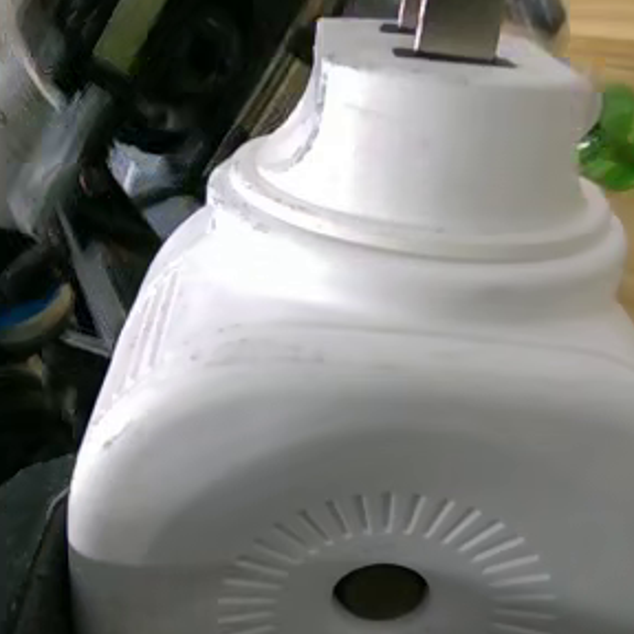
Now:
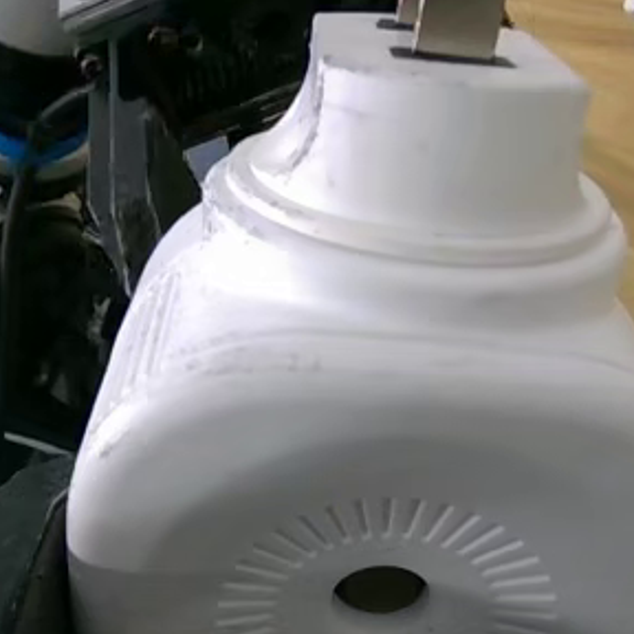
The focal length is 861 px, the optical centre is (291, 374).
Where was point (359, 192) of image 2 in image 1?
moved
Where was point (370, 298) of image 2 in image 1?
moved
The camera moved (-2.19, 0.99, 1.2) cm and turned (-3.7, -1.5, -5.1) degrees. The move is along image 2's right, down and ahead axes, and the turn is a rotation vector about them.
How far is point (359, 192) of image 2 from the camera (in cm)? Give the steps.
Same point in image 1: it moved, so can't triangulate
Estimated depth: about 6.6 cm
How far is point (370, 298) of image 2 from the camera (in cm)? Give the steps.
Same point in image 1: it moved, so can't triangulate
Estimated depth: about 6.5 cm
